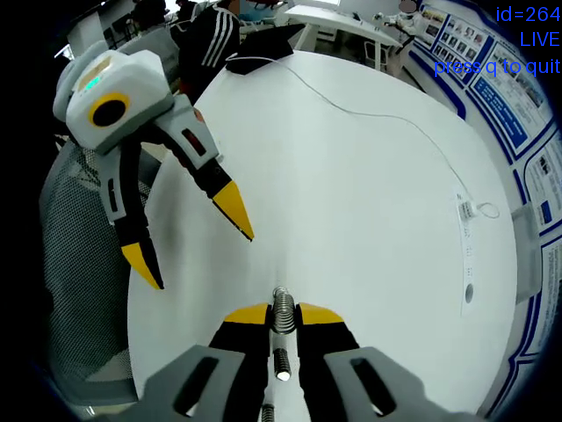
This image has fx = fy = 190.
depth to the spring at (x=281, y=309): 0.108 meters
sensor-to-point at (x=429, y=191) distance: 0.267 meters
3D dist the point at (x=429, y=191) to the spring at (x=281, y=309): 0.334 meters
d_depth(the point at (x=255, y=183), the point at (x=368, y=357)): 0.194 meters
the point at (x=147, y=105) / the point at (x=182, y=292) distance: 0.198 meters
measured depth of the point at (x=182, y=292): 0.186 meters
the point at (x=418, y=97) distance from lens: 0.406 meters
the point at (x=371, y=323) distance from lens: 0.190 meters
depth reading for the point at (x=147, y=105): 0.077 meters
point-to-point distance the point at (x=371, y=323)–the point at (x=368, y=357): 0.186 meters
